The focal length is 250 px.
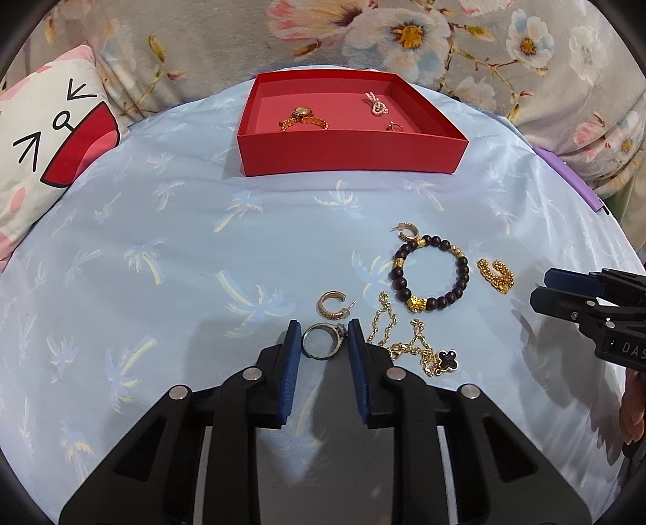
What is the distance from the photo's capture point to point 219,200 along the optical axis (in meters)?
0.203

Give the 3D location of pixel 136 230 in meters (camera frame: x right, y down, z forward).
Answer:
(-0.168, -0.029, 0.176)

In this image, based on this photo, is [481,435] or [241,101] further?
[241,101]

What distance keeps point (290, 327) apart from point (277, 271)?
51 millimetres

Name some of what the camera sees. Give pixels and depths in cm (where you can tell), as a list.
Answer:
- small ring (392,127)
- black clover (420,349): 12.5 cm
- dark bead bracelet (430,274)
- gold hoop earring (331,305)
- silver ring (323,341)
- red tray (351,151): 22.0 cm

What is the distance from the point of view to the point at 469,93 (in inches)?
15.85

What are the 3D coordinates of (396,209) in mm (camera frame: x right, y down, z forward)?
(63, -45, 204)

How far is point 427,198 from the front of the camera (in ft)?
0.720

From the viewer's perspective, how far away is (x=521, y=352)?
0.119 m

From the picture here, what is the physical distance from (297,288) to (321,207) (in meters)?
0.081

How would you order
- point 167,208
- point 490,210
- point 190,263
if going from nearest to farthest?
point 190,263, point 167,208, point 490,210

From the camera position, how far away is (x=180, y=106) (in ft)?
1.144

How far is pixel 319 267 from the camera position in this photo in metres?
0.160

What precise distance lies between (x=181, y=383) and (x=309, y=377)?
0.225 ft

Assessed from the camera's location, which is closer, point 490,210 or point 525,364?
point 525,364

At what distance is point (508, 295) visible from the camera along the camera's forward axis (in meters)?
0.149

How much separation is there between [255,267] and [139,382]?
4.13 inches

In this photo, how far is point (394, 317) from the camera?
13.7 cm
